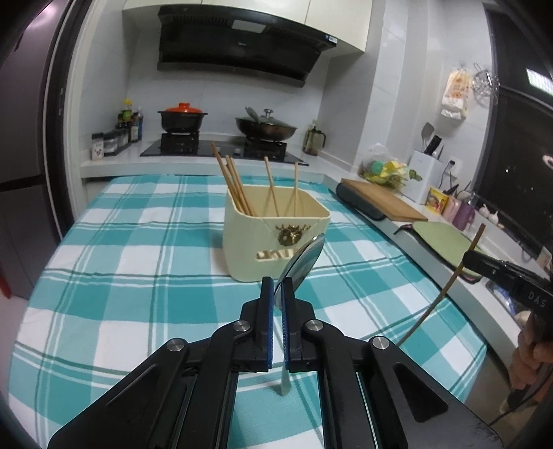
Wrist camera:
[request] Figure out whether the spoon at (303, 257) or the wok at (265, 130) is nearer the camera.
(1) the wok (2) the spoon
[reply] (2) the spoon
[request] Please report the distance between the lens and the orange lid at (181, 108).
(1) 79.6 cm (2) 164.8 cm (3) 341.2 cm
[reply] (1) 79.6 cm
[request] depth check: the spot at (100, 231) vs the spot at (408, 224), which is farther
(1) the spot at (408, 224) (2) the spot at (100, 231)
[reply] (1) the spot at (408, 224)
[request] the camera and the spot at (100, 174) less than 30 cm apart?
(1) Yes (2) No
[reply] (2) No
